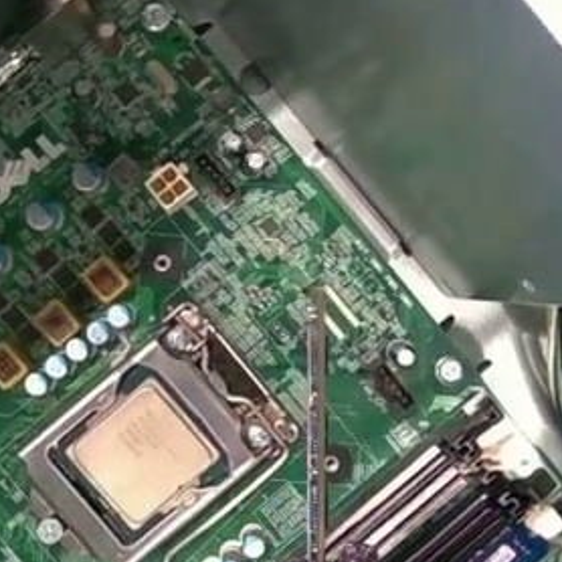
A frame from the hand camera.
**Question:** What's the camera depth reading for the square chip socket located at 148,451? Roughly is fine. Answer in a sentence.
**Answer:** Seen from the camera, the square chip socket located at 148,451 lies at a depth of 9 inches.

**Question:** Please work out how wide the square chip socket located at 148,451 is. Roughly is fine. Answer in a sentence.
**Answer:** To fit around the square chip socket located at 148,451, the fingers should spread 2 inches.

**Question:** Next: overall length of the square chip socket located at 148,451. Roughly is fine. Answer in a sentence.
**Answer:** The real-world length of the square chip socket located at 148,451 comes to approximately 3 inches.

